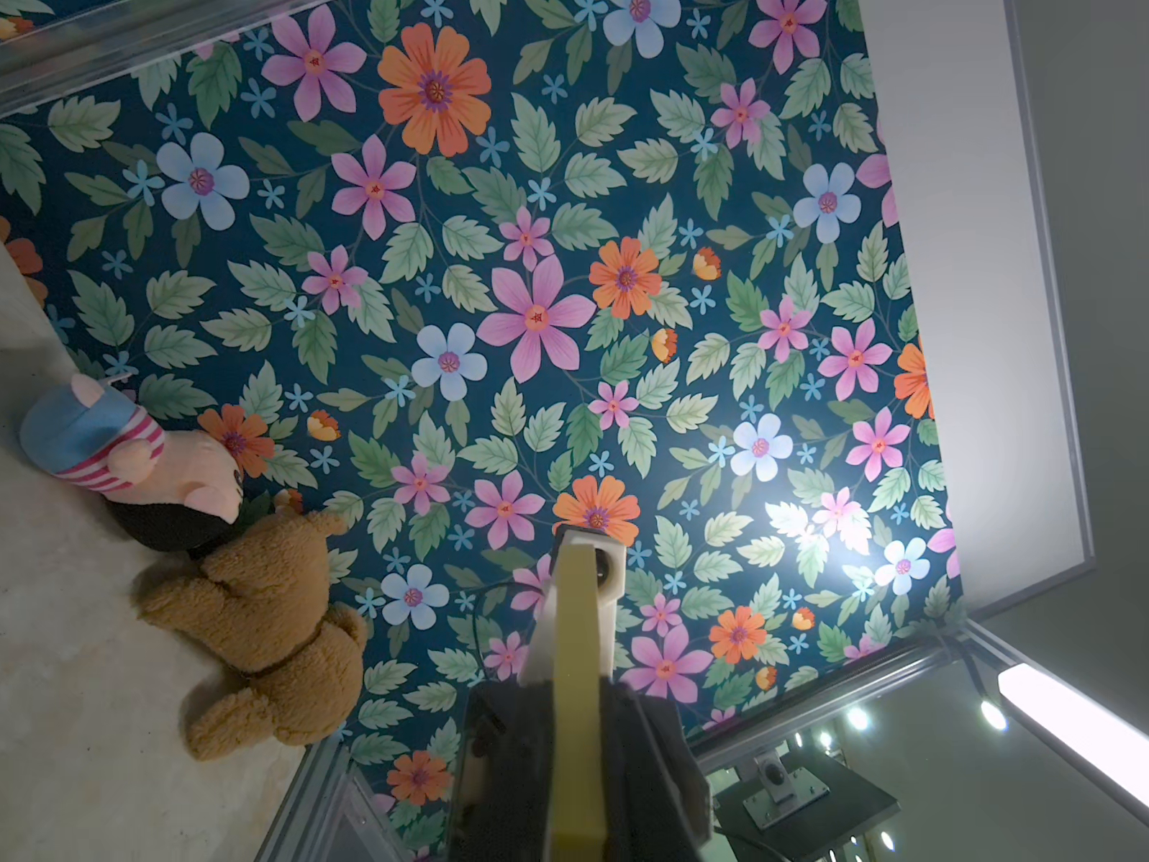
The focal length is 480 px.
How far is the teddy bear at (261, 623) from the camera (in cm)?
51.1
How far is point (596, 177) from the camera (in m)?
0.560
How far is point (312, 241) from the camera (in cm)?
53.6
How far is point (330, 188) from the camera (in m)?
0.526
